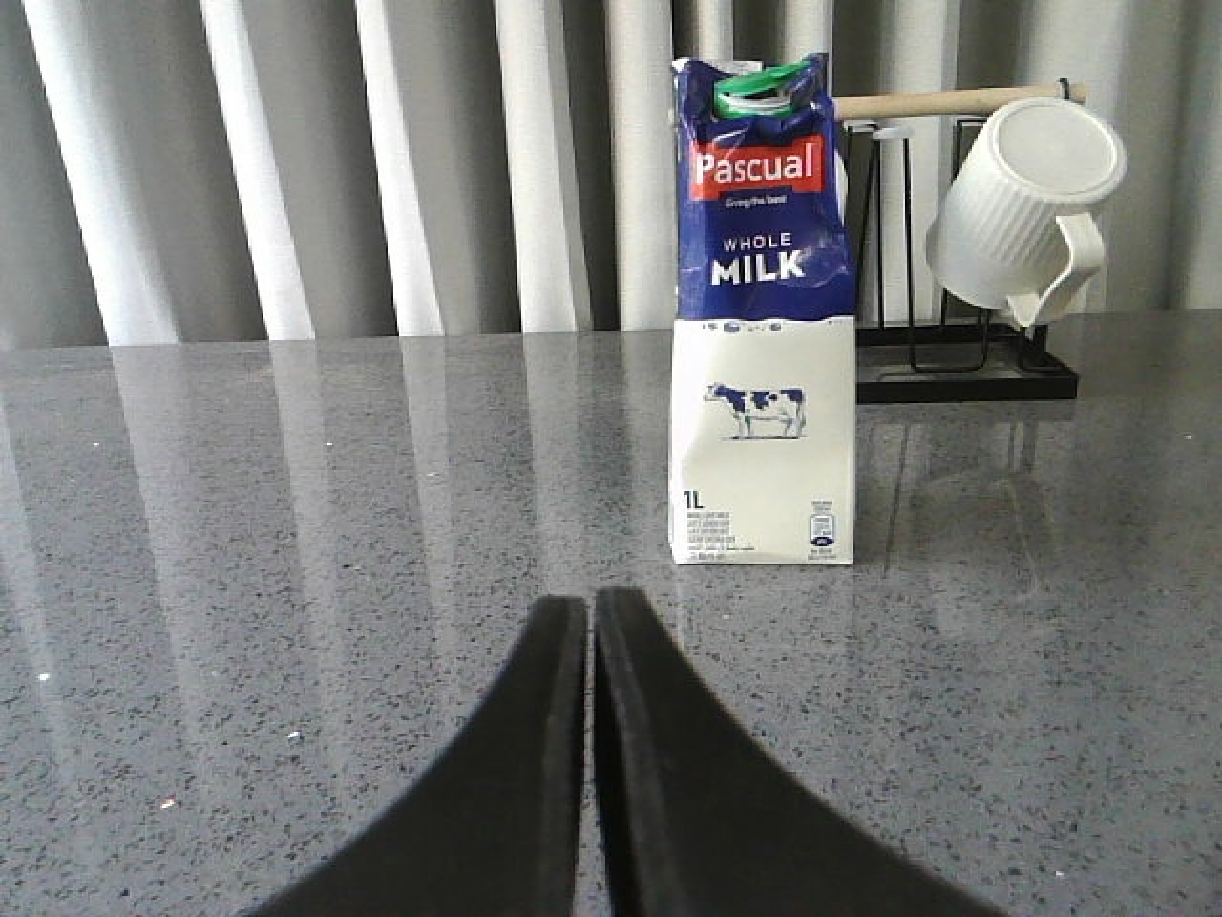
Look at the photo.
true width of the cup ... 8.5 centimetres.
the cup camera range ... 51.5 centimetres.
